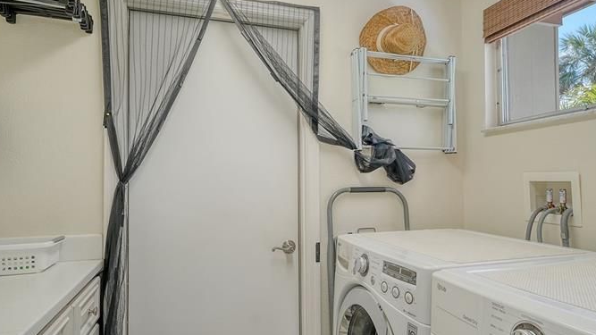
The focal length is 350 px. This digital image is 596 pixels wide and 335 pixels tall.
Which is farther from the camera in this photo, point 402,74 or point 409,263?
point 402,74

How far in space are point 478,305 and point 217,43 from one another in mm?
1643

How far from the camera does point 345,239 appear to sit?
1.55 metres

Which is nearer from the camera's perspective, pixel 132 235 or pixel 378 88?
pixel 132 235

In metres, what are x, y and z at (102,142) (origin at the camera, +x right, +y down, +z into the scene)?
(-0.88, -0.11, 1.60)

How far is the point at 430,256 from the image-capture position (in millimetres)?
1154

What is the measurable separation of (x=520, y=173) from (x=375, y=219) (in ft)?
2.44

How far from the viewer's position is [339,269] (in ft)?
5.09

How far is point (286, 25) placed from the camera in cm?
189

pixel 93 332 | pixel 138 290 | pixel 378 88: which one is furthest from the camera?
pixel 378 88

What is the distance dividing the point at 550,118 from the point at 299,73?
47.1 inches

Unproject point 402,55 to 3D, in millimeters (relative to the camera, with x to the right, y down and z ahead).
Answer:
(571, -601, 1920)

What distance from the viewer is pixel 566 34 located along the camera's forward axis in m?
1.65

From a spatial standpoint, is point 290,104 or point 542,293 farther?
point 290,104

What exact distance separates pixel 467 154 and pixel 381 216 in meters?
0.66

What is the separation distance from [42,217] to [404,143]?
1807 mm

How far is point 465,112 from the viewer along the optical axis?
2.10m

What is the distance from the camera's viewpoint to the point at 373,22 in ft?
6.40

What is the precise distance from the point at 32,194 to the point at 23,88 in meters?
0.45

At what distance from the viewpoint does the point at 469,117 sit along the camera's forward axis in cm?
207

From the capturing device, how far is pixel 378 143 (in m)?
1.87

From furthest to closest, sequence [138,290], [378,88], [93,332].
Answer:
[378,88], [138,290], [93,332]

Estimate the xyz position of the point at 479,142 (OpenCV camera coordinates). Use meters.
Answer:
(1.04, -0.14, 1.99)
